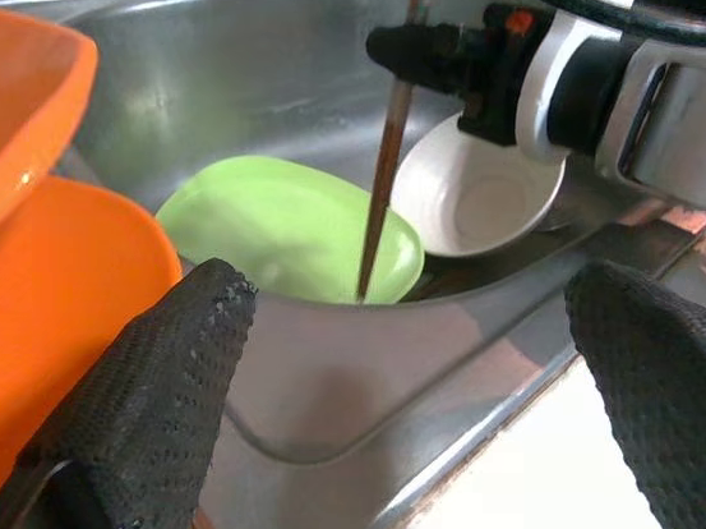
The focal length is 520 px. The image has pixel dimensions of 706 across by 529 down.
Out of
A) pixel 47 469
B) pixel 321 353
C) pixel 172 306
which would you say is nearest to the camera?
pixel 47 469

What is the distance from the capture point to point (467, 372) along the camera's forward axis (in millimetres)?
156

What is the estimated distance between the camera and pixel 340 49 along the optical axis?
0.507m

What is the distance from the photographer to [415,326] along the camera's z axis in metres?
0.170

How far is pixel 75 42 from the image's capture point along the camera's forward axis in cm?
14.7

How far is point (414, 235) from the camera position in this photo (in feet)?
1.445

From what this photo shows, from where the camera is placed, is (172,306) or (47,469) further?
(172,306)

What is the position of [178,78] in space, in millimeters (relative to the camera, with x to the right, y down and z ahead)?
(-143, -151, 416)

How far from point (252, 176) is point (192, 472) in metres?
0.422

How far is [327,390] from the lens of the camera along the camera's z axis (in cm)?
14.9

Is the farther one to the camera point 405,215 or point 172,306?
point 405,215

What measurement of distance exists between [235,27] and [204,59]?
0.038 meters

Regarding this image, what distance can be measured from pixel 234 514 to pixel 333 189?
38.8 centimetres

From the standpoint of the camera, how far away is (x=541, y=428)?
15.2 cm

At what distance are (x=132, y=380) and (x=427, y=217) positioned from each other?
0.445 meters

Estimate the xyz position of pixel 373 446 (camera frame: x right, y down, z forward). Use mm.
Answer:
(5, 48, 137)

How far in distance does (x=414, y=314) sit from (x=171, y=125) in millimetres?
337

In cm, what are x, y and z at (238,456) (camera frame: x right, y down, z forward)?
(-2.9, 4.9, 13.1)

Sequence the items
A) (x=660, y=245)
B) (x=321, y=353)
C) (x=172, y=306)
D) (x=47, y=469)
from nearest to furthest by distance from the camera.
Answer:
(x=47, y=469)
(x=172, y=306)
(x=321, y=353)
(x=660, y=245)

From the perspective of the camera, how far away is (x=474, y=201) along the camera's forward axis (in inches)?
19.70

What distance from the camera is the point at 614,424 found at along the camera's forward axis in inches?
3.39

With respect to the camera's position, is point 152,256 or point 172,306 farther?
point 152,256

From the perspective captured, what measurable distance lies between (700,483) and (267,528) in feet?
0.295
